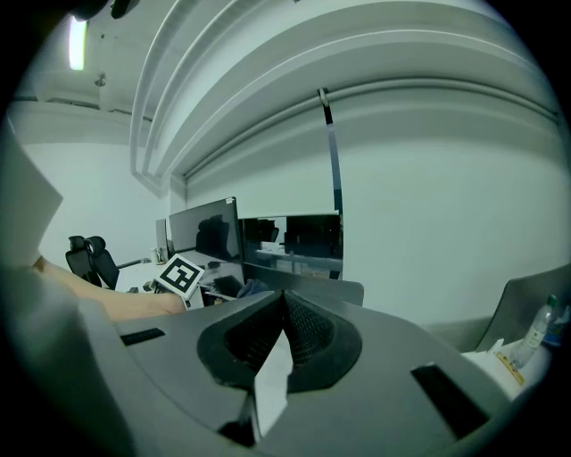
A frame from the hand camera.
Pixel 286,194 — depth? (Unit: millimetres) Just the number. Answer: 696
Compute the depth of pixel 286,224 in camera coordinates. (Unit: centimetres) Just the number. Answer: 75.5
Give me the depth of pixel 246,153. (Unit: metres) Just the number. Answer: 0.849
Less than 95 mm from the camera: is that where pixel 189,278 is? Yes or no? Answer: No
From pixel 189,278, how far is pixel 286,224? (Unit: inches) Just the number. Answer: 23.5
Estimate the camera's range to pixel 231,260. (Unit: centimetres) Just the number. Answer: 30.3
